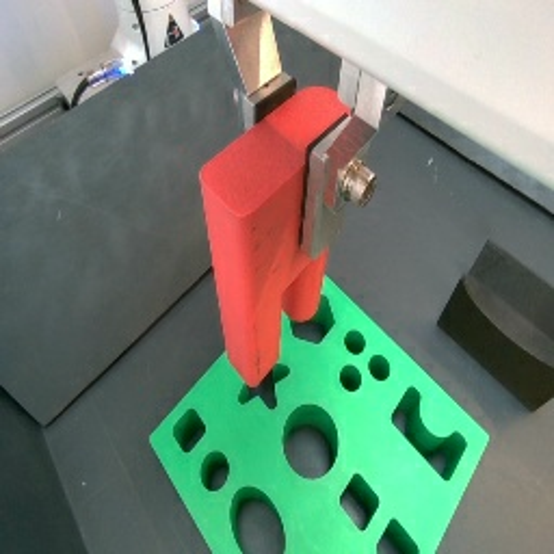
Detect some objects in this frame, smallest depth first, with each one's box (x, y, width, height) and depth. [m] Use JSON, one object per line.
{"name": "green board with holes", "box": [151, 279, 336, 275], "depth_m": 0.314}
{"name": "black curved block", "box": [439, 242, 115, 167], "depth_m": 0.381}

